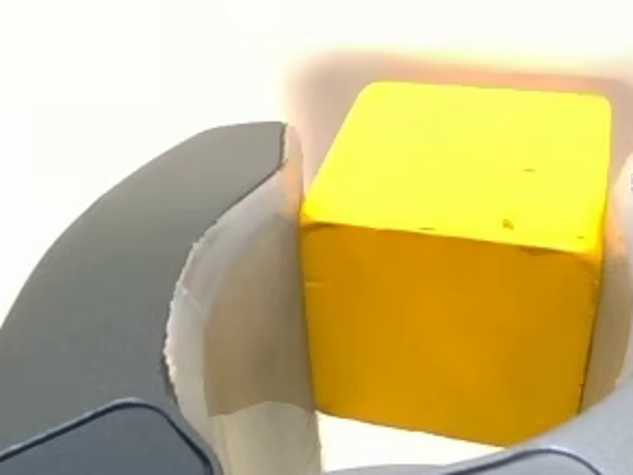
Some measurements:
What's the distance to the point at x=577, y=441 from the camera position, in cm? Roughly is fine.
The camera is 6 centimetres from the point at x=577, y=441.
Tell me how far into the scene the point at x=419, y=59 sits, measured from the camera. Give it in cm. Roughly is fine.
Somewhere near 15 centimetres.
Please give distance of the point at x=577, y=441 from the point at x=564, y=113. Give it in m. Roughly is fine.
Looks like 0.08 metres.
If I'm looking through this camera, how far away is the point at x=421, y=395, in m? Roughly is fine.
The camera is 0.12 metres from the point at x=421, y=395.
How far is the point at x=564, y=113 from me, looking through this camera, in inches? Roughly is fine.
Approximately 5 inches.
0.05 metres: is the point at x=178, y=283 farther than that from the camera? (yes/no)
yes
